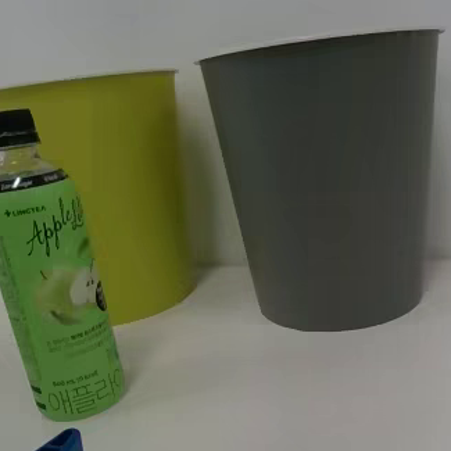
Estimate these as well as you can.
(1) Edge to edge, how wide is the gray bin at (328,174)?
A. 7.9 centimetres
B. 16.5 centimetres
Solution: B
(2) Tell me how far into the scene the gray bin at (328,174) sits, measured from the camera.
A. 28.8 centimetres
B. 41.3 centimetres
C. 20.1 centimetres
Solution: B
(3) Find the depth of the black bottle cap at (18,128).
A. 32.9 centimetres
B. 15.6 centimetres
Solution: A
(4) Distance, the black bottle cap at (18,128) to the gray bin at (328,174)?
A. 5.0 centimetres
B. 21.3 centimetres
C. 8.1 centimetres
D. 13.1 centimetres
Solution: B
